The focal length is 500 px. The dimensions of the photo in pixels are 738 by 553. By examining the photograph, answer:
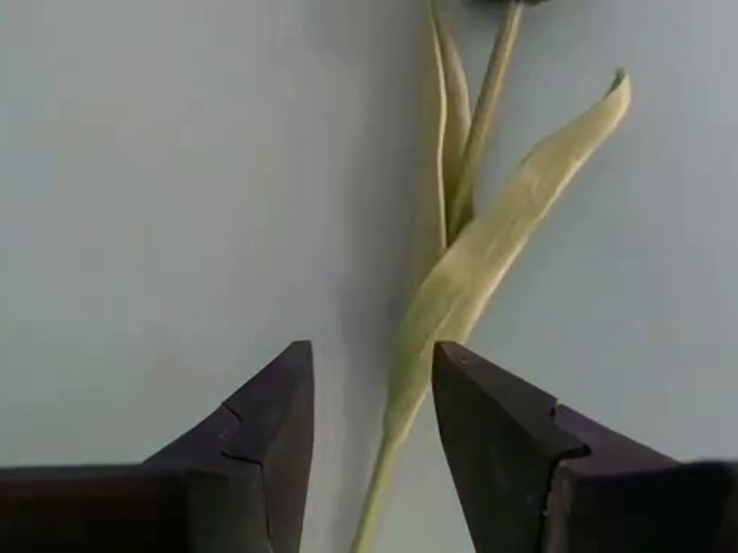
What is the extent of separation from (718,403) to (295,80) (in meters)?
0.141

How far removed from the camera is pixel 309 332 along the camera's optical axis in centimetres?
14.4

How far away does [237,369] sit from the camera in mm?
148

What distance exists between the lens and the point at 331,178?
13.7cm

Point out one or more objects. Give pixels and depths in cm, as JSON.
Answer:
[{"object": "pale leaf", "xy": [474, 269], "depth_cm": 13.1}, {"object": "stem", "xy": [377, 480], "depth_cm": 14.8}]

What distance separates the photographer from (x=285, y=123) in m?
0.136

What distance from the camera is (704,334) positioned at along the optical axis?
134 mm

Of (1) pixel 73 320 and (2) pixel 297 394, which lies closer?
(2) pixel 297 394

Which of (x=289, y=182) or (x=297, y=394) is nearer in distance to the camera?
(x=297, y=394)

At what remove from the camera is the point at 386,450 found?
14.6cm

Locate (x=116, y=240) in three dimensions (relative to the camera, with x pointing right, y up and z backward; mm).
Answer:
(-77, 11, -146)

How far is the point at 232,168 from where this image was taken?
5.48 inches

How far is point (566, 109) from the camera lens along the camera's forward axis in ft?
0.422

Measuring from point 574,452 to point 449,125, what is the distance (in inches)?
3.52

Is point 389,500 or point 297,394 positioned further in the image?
point 389,500

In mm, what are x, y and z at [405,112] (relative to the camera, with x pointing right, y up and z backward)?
(9, 43, -132)

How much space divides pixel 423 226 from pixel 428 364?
1.46 inches

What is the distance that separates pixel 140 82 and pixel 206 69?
20 millimetres
